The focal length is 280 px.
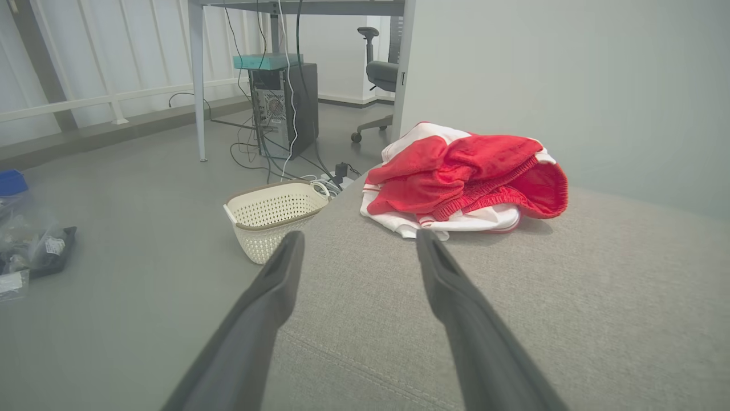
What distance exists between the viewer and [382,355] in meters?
0.23

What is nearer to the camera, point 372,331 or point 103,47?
point 372,331

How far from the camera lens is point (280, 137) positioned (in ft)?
3.77

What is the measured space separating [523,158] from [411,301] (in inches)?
8.51

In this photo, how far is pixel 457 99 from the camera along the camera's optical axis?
29.76 inches

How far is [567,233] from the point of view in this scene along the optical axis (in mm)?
368

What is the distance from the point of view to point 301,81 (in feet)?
3.88

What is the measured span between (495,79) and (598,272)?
56.6 centimetres

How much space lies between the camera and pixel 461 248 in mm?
332

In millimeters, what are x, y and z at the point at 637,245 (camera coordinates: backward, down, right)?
(-347, 61, 355)

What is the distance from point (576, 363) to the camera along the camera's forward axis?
22.0 centimetres

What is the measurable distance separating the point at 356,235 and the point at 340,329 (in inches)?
5.01

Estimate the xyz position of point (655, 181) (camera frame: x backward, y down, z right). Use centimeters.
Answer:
(-68.4, -4.4, 74.9)

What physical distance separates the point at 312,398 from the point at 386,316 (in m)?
0.09

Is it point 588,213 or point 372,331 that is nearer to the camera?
point 372,331

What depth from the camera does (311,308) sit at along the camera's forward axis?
266 millimetres

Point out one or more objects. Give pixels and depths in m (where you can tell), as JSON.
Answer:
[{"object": "black computer tower", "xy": [291, 108], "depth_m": 1.139}, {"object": "swivel office chair", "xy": [381, 75]}, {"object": "metal-legged desk", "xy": [320, 7]}]

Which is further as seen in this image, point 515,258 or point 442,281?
point 515,258
